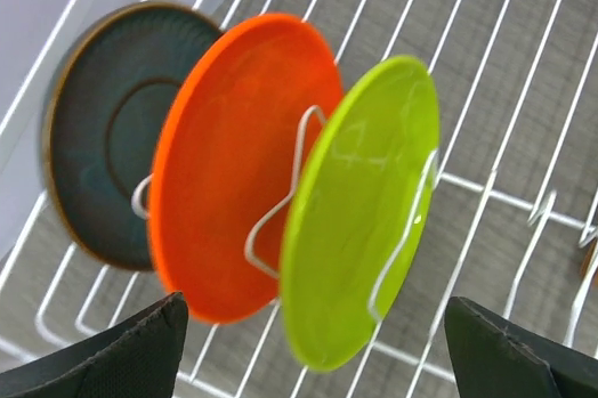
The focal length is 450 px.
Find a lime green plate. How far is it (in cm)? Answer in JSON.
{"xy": [321, 307], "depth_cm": 19.4}
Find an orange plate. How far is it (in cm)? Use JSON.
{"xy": [221, 170], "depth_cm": 19.1}
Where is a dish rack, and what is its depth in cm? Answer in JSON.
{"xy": [554, 71], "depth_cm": 30.0}
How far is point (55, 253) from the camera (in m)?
0.303
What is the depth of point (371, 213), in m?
0.217
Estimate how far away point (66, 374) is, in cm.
8.3
